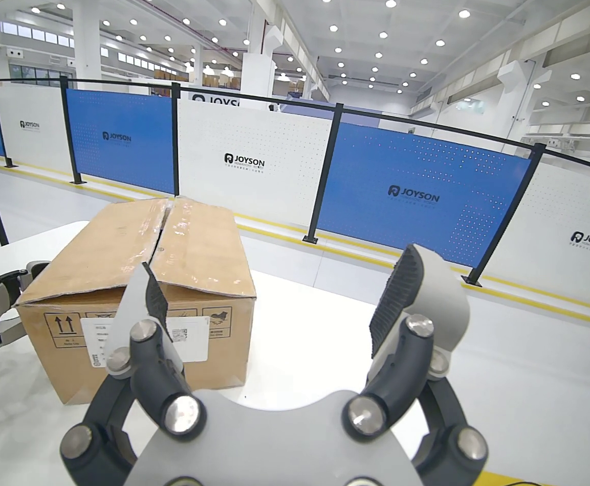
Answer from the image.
<question>Guess how far the spot at pixel x=315, y=199 is from the lens.
1: 108 cm 2: 51 cm 3: 231 cm</question>
<answer>3</answer>
<question>How far back from the lens is the spot at pixel x=128, y=324?
1: 17 cm 2: 8 cm</question>
<answer>2</answer>
<question>the depth at the spot at pixel x=437, y=155?
1: 191 cm 2: 108 cm</question>
<answer>1</answer>
<question>Need depth of the spot at pixel x=455, y=360 from the camera.
1: 236 cm 2: 132 cm</question>
<answer>2</answer>
